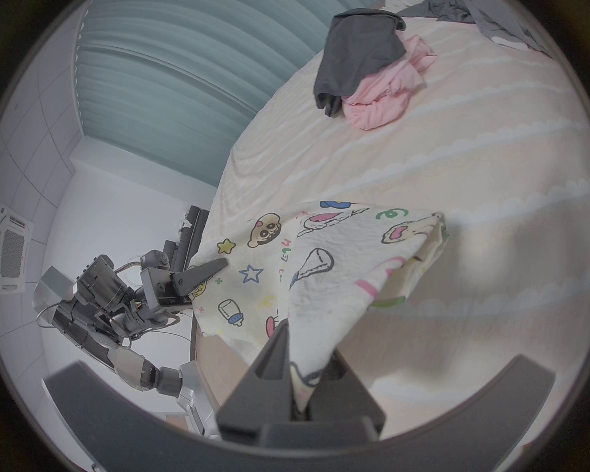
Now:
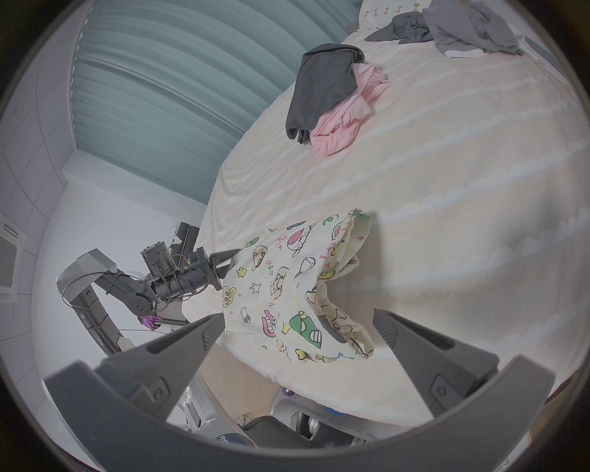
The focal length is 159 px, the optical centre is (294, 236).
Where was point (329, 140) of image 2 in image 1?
[373, 110]
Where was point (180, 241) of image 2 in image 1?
[190, 225]
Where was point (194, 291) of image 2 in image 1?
moved
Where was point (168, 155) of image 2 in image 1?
[178, 136]
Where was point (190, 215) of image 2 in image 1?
[201, 198]
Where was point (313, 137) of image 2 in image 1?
[348, 107]
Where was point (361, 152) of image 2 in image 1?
[416, 128]
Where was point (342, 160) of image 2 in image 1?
[390, 136]
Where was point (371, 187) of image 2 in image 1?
[436, 175]
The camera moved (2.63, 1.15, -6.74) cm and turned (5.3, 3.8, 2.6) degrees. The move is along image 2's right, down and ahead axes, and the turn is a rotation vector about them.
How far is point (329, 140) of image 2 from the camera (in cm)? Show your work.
Match in image 1: (373, 110)
Lens distortion: too large to triangulate
Estimated depth ≈ 26.6 cm
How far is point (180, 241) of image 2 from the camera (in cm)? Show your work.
Match in image 1: (190, 225)
Lens distortion: too large to triangulate
Estimated depth ≈ 214.3 cm
